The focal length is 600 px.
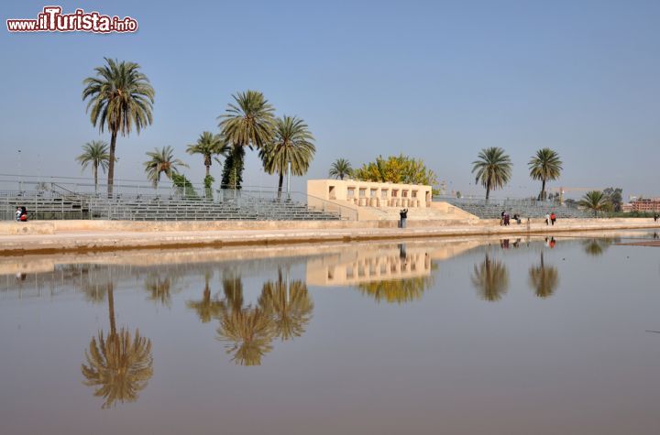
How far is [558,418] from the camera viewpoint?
17.3 feet

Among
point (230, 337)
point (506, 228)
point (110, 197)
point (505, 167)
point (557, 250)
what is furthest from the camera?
point (505, 167)

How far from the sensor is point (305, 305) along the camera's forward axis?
37.0ft

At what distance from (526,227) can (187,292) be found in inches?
1564

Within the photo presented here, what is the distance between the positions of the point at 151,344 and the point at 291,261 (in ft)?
42.0

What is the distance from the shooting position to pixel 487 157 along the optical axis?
76562mm

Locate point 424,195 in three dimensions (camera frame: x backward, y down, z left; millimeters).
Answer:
(-63062, -2298, -9911)

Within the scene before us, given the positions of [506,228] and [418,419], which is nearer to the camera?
[418,419]

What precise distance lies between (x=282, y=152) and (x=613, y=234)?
2796 cm

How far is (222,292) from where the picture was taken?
12.8 metres

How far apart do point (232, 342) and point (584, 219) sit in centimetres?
6769

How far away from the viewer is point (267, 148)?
174 feet

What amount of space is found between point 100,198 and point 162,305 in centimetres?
2539

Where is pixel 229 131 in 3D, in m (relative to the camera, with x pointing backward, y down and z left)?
(-48.75, -6.96, 8.11)

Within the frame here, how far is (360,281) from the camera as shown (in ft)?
50.1

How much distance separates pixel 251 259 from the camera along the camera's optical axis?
21078 mm

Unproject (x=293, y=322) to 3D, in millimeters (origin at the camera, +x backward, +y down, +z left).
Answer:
(-9500, 1659, 570)

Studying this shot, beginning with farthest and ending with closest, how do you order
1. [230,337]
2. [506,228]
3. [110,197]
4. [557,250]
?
[506,228] > [110,197] > [557,250] > [230,337]

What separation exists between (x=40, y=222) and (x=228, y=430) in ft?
85.8

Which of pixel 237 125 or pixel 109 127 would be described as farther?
pixel 237 125

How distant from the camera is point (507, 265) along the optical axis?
2019 centimetres

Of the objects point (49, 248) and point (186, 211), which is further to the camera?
point (186, 211)

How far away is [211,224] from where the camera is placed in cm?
3444
